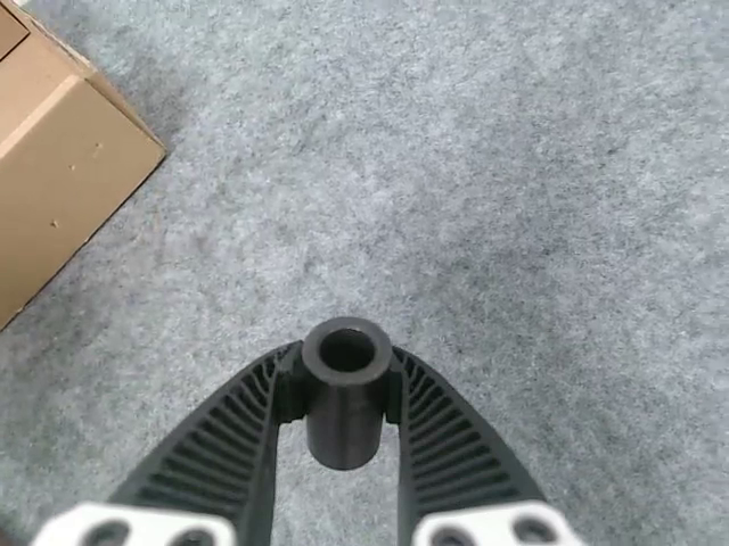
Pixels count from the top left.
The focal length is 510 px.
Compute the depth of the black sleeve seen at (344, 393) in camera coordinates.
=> Approx. 4.4 inches.
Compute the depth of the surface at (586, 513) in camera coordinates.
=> Approx. 7.4 inches.
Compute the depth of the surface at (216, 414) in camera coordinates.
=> Approx. 3.9 inches.
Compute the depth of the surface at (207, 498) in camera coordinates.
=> Approx. 3.2 inches.
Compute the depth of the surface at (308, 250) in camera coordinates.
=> Approx. 9.9 inches.
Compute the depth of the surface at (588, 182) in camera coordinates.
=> Approx. 9.0 inches.
